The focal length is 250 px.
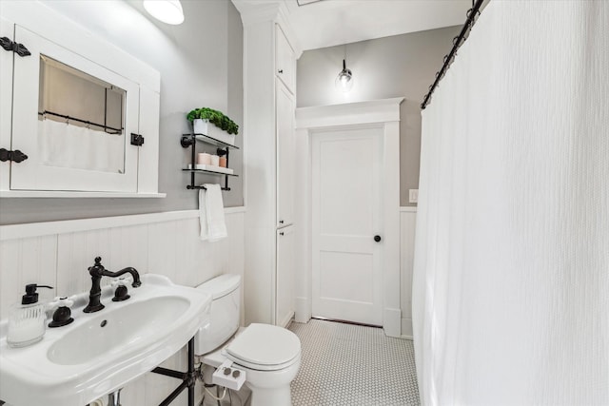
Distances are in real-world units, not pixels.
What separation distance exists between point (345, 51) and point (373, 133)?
0.85 m

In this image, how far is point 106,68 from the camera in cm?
100

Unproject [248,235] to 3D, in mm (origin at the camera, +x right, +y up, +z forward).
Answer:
(-461, -268, 2086)

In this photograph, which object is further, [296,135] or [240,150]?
[296,135]

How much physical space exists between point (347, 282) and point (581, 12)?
95.3 inches

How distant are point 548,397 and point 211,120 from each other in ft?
5.43

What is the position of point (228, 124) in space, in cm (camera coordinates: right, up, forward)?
(-48, 51, 161)

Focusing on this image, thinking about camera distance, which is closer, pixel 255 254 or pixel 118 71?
pixel 118 71

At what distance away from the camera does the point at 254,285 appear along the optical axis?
207 centimetres

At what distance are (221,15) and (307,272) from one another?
231cm

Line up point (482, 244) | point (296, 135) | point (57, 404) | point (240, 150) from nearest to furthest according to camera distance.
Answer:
1. point (57, 404)
2. point (482, 244)
3. point (240, 150)
4. point (296, 135)

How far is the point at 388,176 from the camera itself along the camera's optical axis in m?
2.33

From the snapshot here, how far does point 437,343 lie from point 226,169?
1.51 metres

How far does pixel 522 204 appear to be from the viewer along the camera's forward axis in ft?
1.88

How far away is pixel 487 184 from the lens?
729 mm

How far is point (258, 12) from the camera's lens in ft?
6.50

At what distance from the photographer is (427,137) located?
5.64 ft

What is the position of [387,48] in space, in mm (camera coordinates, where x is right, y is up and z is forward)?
(783, 1449, 2369)

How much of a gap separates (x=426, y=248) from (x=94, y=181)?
5.67ft

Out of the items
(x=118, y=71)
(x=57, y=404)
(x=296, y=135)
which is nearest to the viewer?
(x=57, y=404)

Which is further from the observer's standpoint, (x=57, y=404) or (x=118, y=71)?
(x=118, y=71)

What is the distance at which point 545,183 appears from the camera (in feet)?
1.71

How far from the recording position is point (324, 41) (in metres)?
2.43
